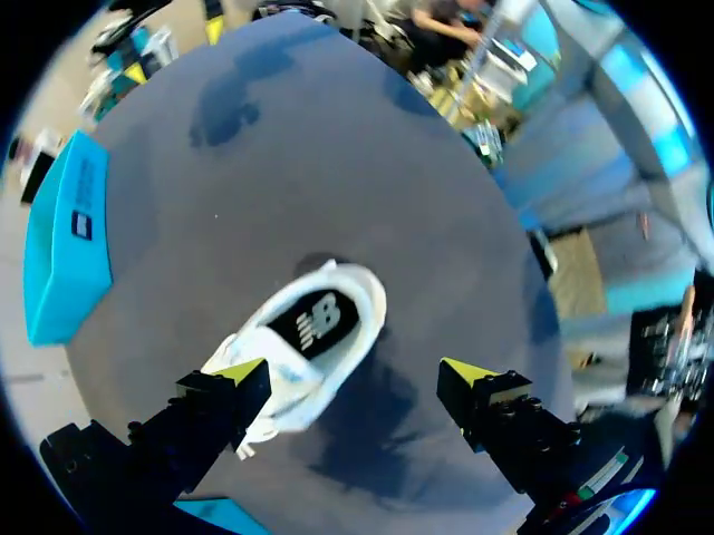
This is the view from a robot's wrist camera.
* **the spot at pixel (288, 417) distance to camera (millimeters):** 163
* **the spot at pixel (229, 249) camera range (millimeters):** 269
* **z offset the spot at pixel (466, 220) from the spot at pixel (295, 329) (millimeters):** 114
* **more remote of the spot at pixel (248, 415) and the spot at pixel (316, 148):** spot at pixel (316, 148)
* **line length the spot at pixel (295, 329) to the spot at pixel (229, 249) (millimeters):** 155
* **depth to the spot at pixel (422, 167) (millimeters):** 310
